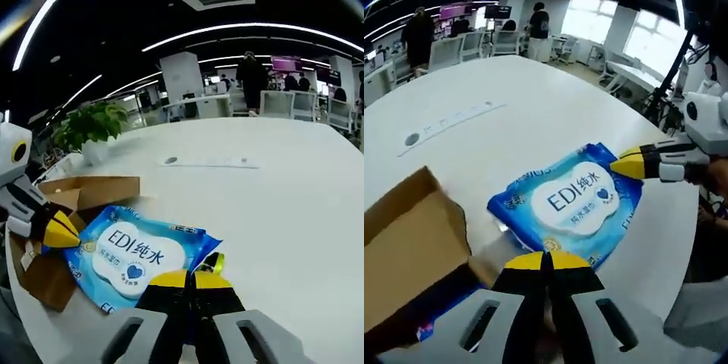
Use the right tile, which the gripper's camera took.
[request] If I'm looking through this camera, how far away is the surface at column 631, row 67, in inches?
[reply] 71.7 inches.
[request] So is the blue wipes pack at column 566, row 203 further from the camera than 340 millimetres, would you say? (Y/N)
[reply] N.
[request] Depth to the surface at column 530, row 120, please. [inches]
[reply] 13.4 inches.
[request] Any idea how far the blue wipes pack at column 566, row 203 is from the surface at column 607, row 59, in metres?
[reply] 4.726 metres.
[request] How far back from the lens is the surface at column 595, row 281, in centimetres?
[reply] 6.5 centimetres.
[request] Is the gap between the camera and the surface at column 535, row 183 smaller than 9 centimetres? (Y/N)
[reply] N.
